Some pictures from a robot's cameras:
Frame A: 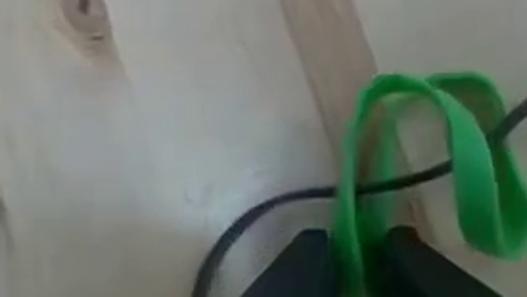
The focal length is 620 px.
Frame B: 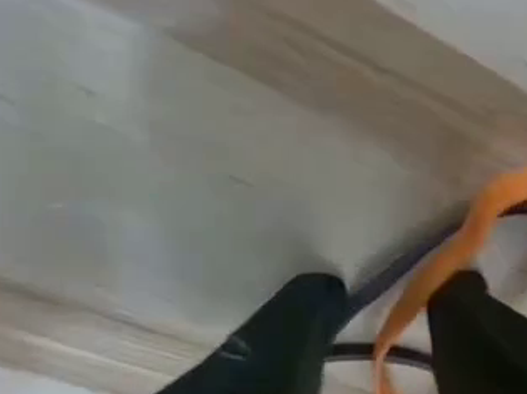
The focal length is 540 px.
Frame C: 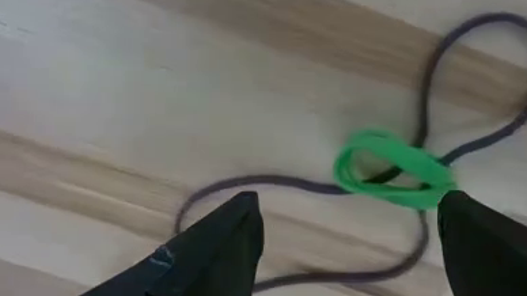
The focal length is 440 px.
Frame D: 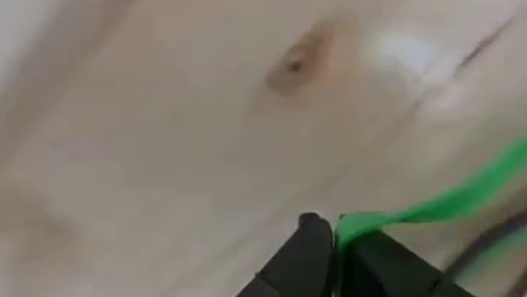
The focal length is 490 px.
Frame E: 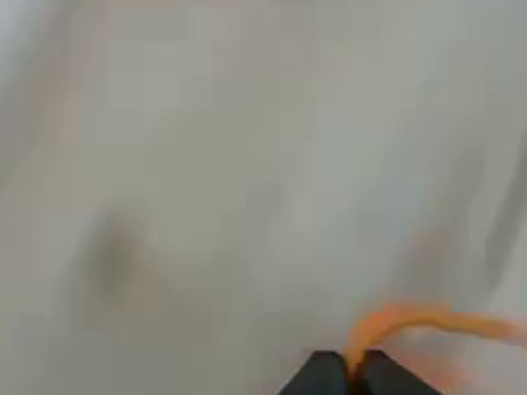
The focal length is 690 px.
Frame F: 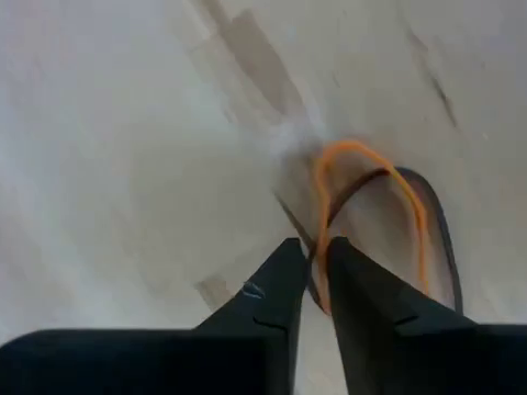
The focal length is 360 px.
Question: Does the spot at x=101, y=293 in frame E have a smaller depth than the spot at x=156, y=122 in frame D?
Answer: no

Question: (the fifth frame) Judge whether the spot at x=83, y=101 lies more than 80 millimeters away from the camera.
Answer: yes

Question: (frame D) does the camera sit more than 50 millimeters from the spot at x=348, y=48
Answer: yes

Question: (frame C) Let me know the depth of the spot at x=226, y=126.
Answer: 142 millimeters

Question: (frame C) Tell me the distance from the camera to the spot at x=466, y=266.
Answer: 87 millimeters

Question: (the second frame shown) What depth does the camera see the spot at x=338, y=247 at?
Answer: 92 millimeters

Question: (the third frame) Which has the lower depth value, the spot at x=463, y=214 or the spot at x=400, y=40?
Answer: the spot at x=463, y=214

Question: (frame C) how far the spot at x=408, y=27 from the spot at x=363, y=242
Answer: 74 millimeters

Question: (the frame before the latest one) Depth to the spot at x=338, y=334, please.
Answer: 152 millimeters

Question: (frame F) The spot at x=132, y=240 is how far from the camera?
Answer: 134 millimeters

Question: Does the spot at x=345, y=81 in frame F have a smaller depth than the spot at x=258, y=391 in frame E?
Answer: yes

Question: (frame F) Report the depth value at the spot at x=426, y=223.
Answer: 106 millimeters

